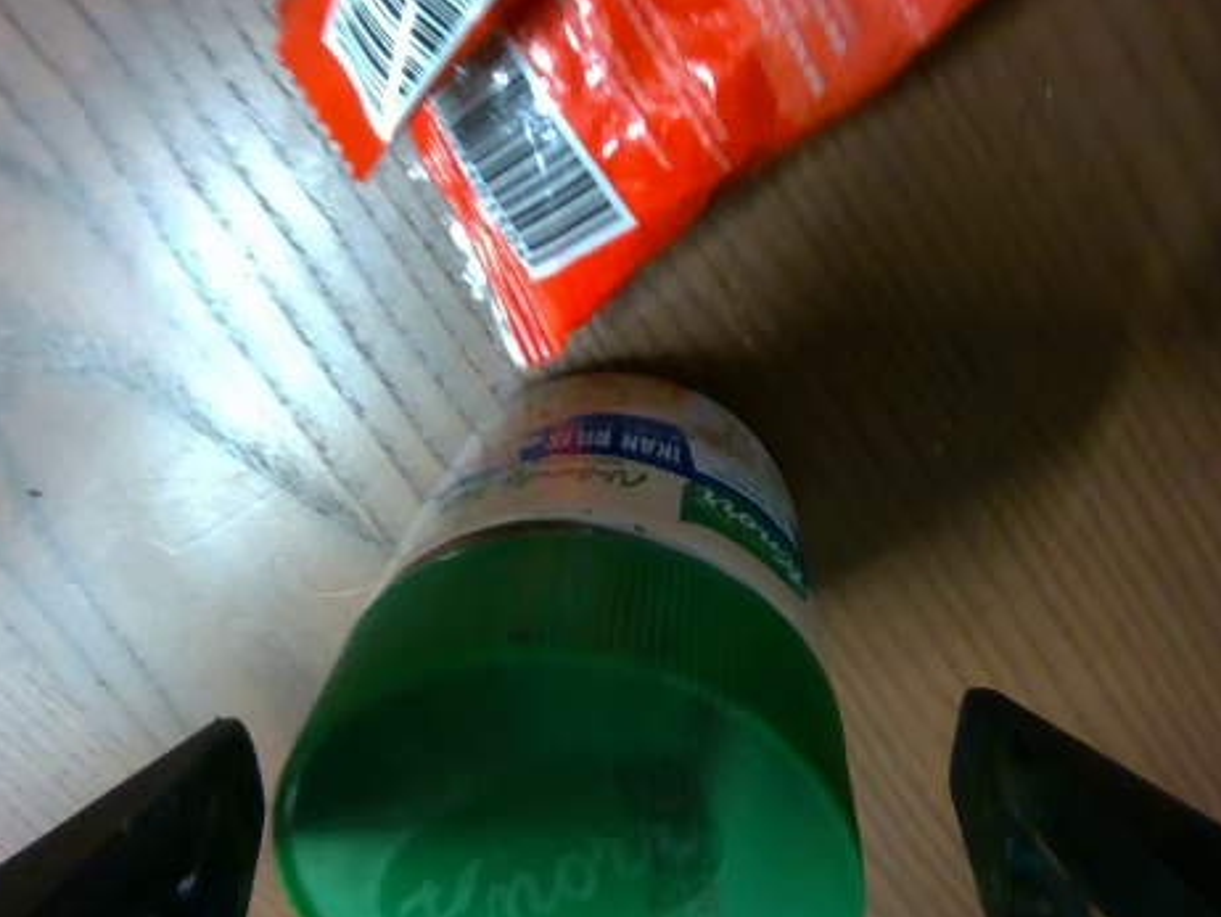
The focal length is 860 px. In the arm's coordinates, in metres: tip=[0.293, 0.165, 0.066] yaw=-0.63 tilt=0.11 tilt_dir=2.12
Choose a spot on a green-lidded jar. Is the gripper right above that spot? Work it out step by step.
Green-lidded jar: pixel (574, 654)
Where the gripper would land: (582, 778)
Gap right in the picture ~ -0.001 m
Gap up in the picture ~ 0.019 m
Picture right, in the arm's axes = (cos(yaw), sin(yaw)) = (cos(-0.63), sin(-0.63)) = (0.808, -0.589)
Picture up, in the arm's axes = (-sin(yaw), cos(yaw)) = (0.589, 0.808)
Move = gap right * picture right + gap up * picture up = -0.001 * (0.808, -0.589) + 0.019 * (0.589, 0.808) = (0.010, 0.016) m
Goal = tip + move = (0.293, 0.165) + (0.010, 0.016) = (0.303, 0.181) m
Distance to move = sqrt(0.010**2 + 0.016**2) = 0.019 m
Lined up (within 0.02 m)? 0.019 < 0.02, so yes
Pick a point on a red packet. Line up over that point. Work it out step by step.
Red packet: pixel (617, 99)
Where the gripper would land: (582, 778)
Gap right in the picture ~ 0.000 m
Gap up in the picture ~ 0.070 m
Picture right, in the arm's axes = (cos(yaw), sin(yaw)) = (cos(-0.63), sin(-0.63)) = (0.808, -0.589)
Picture up, in the arm's axes = (-sin(yaw), cos(yaw)) = (0.589, 0.808)
Move = gap right * picture right + gap up * picture up = 0.000 * (0.808, -0.589) + 0.070 * (0.589, 0.808) = (0.041, 0.057) m
Goal = tip + move = (0.293, 0.165) + (0.041, 0.057) = (0.334, 0.222) m
Distance to move = sqrt(0.041**2 + 0.057**2) = 0.070 m
Lined up to begin with (within 0.02 m)? 0.070 >= 0.02, so no
